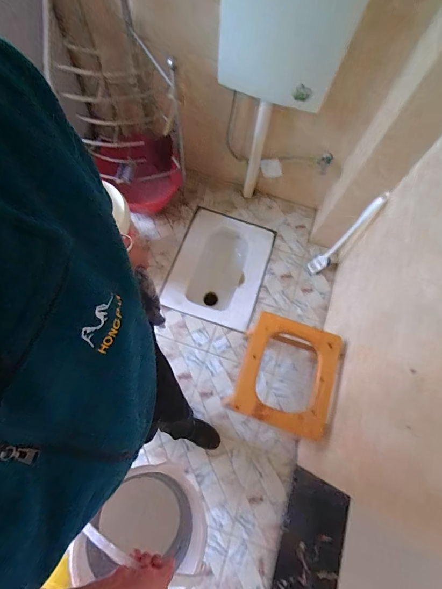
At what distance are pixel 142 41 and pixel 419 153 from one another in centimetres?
100.2

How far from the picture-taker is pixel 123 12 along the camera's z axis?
3.230 feet

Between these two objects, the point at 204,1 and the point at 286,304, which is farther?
the point at 286,304

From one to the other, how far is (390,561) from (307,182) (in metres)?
1.675

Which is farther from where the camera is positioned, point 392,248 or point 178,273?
point 178,273

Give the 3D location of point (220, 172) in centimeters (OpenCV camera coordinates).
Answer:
(-0.4, -62.2, 155.7)

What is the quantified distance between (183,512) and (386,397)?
57.8 centimetres

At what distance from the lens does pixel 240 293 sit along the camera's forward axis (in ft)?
4.853

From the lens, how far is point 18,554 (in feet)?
0.613

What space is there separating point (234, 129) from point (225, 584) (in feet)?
5.611

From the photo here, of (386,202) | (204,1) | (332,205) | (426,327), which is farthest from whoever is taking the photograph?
(332,205)

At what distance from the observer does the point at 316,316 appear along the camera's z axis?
141.5 centimetres

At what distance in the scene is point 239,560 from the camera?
42.77 inches

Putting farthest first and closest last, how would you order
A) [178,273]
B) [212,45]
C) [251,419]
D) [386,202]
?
1. [178,273]
2. [251,419]
3. [386,202]
4. [212,45]

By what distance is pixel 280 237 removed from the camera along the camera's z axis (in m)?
1.558

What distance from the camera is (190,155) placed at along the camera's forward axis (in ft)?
5.031

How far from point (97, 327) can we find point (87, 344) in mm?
13

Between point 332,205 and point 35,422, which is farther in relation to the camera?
point 332,205

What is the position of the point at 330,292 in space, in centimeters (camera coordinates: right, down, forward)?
(51.3, -0.9, 143.5)

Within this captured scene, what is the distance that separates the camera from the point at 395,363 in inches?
30.01

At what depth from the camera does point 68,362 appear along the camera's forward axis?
0.203 meters

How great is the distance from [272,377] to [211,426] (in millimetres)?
326

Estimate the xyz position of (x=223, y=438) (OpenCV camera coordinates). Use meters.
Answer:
(0.012, 0.582, 1.234)
